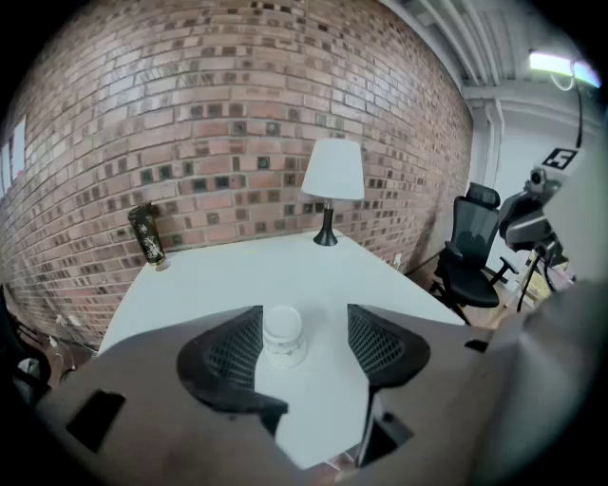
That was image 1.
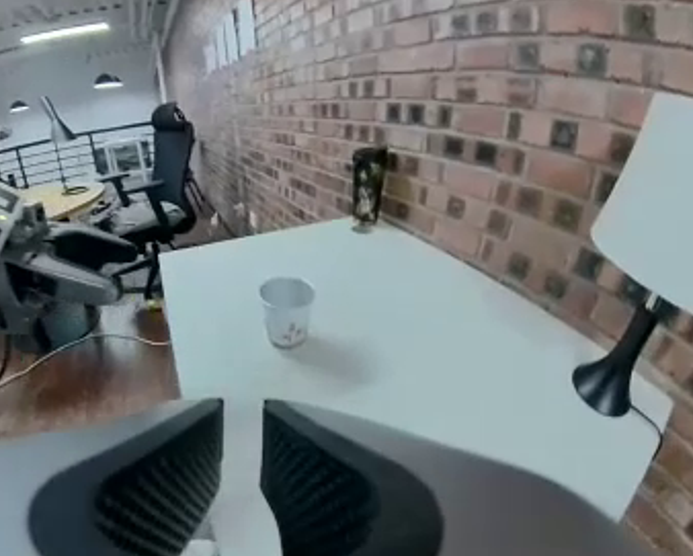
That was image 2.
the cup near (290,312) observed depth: 0.393 m
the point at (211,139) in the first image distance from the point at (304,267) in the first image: 0.502 m
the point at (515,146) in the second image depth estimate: 0.531 m
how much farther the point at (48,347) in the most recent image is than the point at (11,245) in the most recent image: 0.986 m
